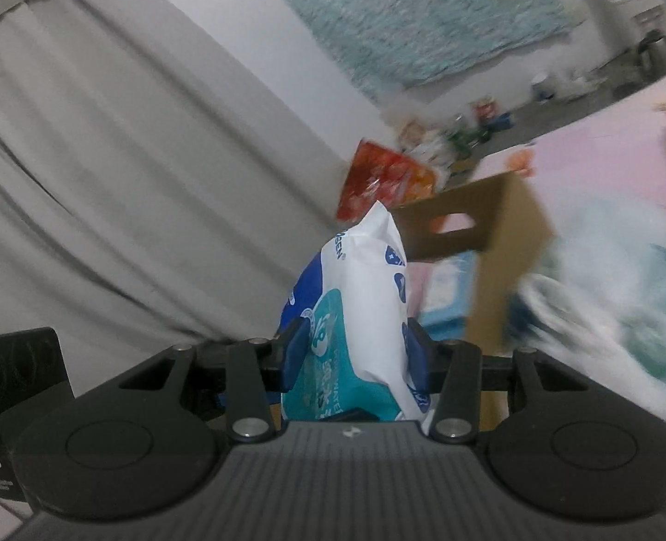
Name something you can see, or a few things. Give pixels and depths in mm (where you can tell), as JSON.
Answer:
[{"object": "pink mat", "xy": [601, 158], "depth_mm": 373}, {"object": "box", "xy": [490, 222]}]

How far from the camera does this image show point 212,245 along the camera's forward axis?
1.547 m

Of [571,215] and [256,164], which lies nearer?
[571,215]

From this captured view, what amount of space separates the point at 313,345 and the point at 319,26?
2.103 meters

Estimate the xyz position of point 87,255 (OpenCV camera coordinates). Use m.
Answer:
(-1.002, -0.044, 1.152)

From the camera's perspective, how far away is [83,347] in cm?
111.8

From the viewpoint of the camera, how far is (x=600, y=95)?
1043 mm

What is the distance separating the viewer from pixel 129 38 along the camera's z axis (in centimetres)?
128.6

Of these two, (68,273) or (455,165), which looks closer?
(68,273)

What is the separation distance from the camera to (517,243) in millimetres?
290

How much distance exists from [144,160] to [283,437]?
167.2 cm

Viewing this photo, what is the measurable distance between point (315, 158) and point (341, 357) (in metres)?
1.718

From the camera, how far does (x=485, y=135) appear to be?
162.0 cm

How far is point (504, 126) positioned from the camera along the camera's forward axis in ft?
5.033

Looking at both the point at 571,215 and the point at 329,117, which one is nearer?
the point at 571,215

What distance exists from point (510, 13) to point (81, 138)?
2086mm

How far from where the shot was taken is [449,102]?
1.694 meters

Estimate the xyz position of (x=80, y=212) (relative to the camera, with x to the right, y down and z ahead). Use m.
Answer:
(-1.049, -0.221, 1.140)
